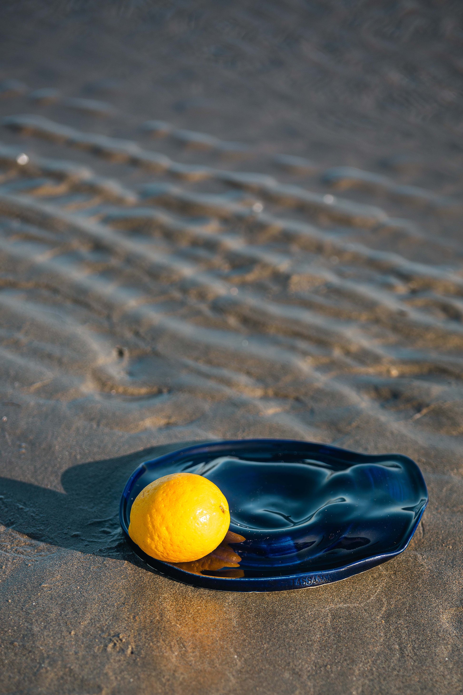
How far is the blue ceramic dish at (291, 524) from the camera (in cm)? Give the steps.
Edge pixels: (119, 515), (423, 515)
Actual span ≈ 23.1 cm
Span in pixels = 423 − 119 = 304 px
Focal length ≈ 1340 px
Distance from the camera = focal length × actual span / span in pixels = 1340 × 23.1 / 304 = 101.8 cm
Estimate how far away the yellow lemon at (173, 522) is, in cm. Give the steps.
Edge pixels: (129, 517), (230, 517)
Actual span ≈ 7.1 cm
Span in pixels = 230 − 129 = 101 px
Distance from the camera = focal length × actual span / span in pixels = 1340 × 7.1 / 101 = 94.2 cm
